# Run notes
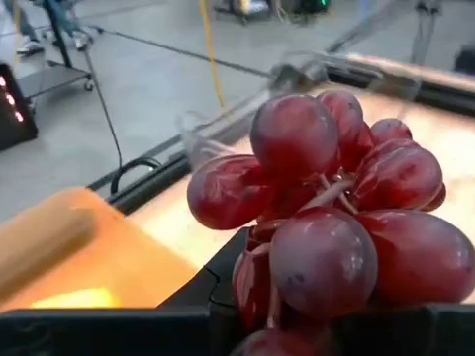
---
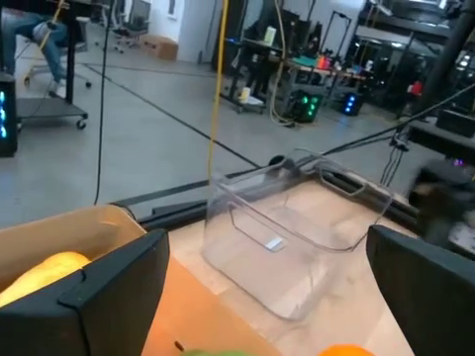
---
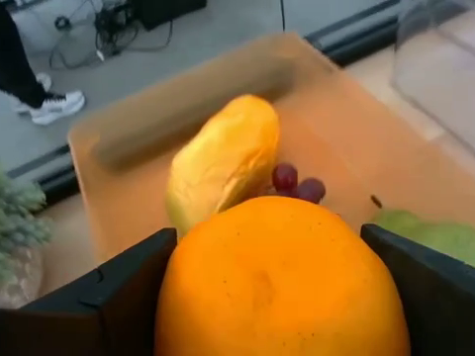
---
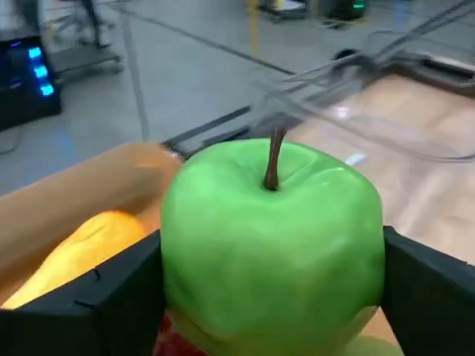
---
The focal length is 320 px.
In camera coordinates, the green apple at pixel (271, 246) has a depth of 8 cm.
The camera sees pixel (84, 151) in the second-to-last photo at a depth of 22 cm.
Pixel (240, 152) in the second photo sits 287 cm from the camera.
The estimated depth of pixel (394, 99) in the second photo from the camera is 473 cm.
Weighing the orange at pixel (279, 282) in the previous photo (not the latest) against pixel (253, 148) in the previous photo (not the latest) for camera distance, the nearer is the orange at pixel (279, 282) in the previous photo (not the latest).
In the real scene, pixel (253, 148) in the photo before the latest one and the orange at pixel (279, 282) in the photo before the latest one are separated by 15 cm, point to point.
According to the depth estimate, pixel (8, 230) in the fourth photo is 19 cm from the camera.
